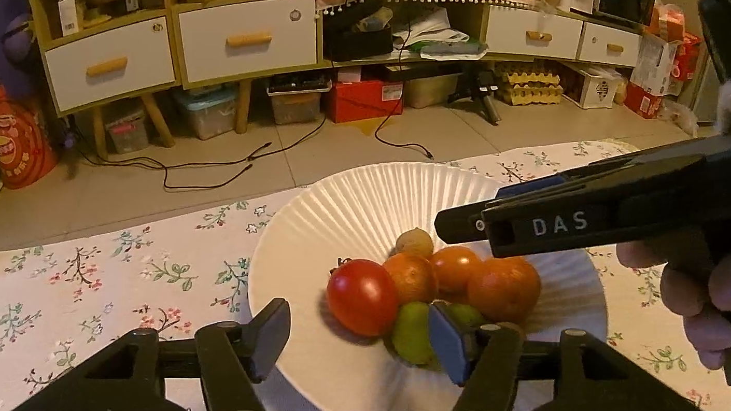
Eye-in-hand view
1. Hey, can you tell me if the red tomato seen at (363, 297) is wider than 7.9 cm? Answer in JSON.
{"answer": false}
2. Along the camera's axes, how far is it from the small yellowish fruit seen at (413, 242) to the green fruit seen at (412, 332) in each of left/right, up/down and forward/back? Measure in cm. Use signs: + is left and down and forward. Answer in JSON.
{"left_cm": 0.7, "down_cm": 4.3, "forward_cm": -5.0}
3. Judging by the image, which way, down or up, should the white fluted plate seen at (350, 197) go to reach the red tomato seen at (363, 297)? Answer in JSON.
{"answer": "down"}
